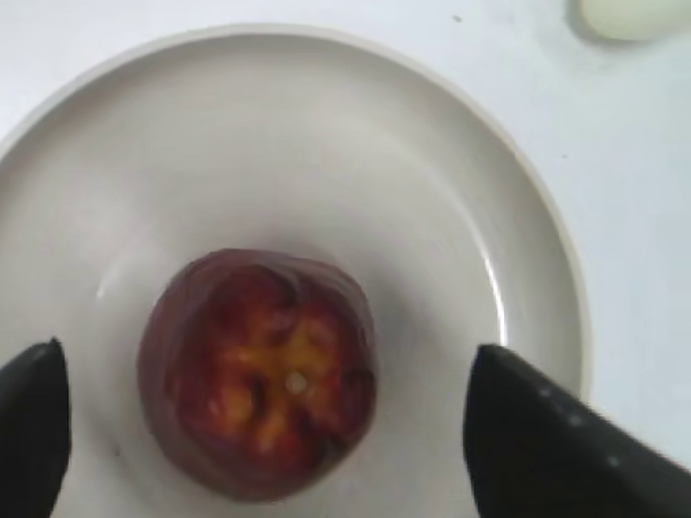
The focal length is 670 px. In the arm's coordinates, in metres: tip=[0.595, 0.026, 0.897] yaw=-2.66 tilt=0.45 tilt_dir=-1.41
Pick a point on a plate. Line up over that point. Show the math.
Plate: at (252, 113)
Where the gripper would land: (202, 315)
Error right in the picture ≈ 0.016 m
Error up in the picture ≈ 0.078 m
Picture right, in the arm's axes = (cos(yaw), sin(yaw)) = (cos(-2.66), sin(-2.66)) = (-0.886, -0.463)
Picture up, in the arm's axes = (-sin(yaw), cos(yaw)) = (0.463, -0.886)
Move = error right * picture right + error up * picture up = 0.016 * (-0.886, -0.463) + 0.078 * (0.463, -0.886) = (0.022, -0.077) m
Goal = tip + move = (0.595, 0.026) + (0.022, -0.077) = (0.617, -0.051) m
Distance to move = sqrt(0.022^2 + (-0.077)^2) = 0.080 m
Already lined up (within 0.02 m)? 0.080 >= 0.02, so no
